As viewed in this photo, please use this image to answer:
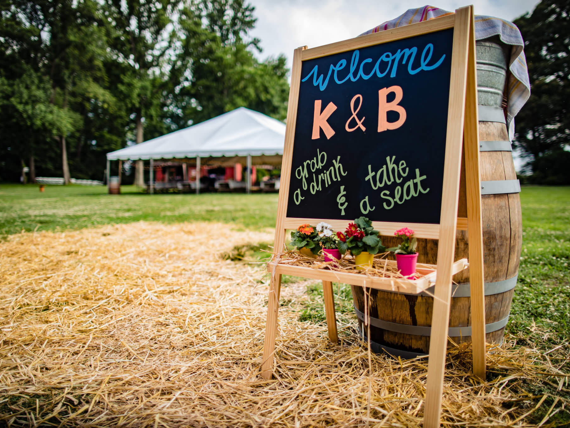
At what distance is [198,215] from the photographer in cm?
846

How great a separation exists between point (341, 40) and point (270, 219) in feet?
19.8

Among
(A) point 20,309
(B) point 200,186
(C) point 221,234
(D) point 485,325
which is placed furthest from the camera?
(B) point 200,186

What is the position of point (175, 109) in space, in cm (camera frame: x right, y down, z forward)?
(-1334, -1261, 3941)

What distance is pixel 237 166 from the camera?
29.1m

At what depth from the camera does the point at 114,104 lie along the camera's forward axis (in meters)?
28.0

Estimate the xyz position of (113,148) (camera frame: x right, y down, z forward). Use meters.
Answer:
(-20.77, -7.89, 39.18)

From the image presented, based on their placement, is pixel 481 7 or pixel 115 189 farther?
pixel 115 189

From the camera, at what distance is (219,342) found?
7.15 feet

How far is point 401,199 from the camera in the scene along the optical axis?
148 cm

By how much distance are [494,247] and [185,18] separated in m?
37.3

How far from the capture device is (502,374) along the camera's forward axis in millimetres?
1778

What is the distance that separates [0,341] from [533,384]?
312 centimetres

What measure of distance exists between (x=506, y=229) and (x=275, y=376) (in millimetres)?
1510

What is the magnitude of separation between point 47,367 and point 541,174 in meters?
31.1

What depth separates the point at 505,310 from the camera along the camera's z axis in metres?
1.98

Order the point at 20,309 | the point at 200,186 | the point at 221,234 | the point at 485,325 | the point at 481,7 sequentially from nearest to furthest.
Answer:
the point at 485,325 → the point at 20,309 → the point at 481,7 → the point at 221,234 → the point at 200,186

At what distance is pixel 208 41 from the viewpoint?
32.6 metres

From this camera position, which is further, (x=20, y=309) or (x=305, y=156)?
(x=20, y=309)

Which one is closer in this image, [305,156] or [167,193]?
[305,156]

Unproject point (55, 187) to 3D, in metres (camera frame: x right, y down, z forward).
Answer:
(-18.08, -2.04, 25.31)

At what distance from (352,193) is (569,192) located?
63.2ft

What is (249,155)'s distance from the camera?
16551mm
